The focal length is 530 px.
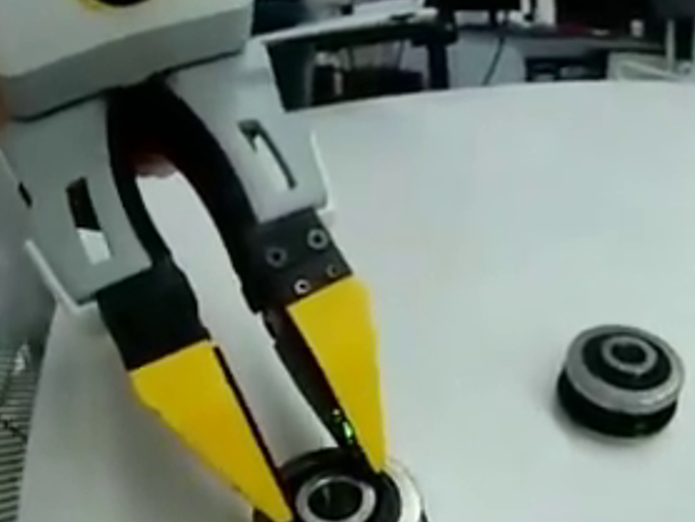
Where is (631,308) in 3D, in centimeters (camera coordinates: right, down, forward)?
(12.4, 2.0, 20.8)

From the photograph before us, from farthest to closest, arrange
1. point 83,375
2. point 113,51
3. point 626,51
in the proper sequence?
point 626,51 > point 83,375 > point 113,51

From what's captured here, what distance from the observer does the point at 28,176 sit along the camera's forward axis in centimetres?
11.1

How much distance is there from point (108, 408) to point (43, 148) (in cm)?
10.7

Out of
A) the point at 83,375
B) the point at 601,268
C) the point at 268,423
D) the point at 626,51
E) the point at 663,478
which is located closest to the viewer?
the point at 663,478

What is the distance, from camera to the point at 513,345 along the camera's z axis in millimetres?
195

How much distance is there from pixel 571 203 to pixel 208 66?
0.853 feet

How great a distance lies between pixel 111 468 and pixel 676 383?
183 mm

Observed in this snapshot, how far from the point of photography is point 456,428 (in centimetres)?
16.0

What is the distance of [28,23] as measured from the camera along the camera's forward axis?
8.9 cm

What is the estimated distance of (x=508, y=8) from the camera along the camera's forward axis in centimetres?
246.6

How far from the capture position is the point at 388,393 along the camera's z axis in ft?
0.58

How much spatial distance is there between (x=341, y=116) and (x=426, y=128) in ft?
0.42

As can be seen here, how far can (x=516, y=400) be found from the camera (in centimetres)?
16.8

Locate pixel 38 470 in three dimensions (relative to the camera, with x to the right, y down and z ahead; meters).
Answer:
(-0.106, 0.071, 0.149)

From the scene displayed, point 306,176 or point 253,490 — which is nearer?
point 253,490

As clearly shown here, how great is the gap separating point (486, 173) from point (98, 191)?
311mm

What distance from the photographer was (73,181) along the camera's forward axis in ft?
0.38

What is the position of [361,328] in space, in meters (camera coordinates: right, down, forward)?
(0.003, 0.016, 0.127)

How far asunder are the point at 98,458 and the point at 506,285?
0.604 ft

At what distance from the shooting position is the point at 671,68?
1839 mm

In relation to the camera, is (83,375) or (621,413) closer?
(621,413)

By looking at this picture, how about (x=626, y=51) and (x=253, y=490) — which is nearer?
(x=253, y=490)
